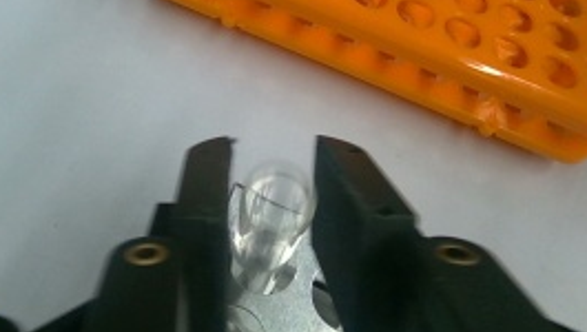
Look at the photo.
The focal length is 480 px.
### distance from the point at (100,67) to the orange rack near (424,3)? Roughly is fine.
15 cm

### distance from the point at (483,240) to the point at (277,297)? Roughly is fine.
16 cm

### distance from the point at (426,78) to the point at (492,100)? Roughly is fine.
3 cm

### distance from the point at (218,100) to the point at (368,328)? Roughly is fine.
17 cm

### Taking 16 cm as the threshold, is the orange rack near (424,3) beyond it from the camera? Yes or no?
yes

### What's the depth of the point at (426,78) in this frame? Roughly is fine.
24 cm

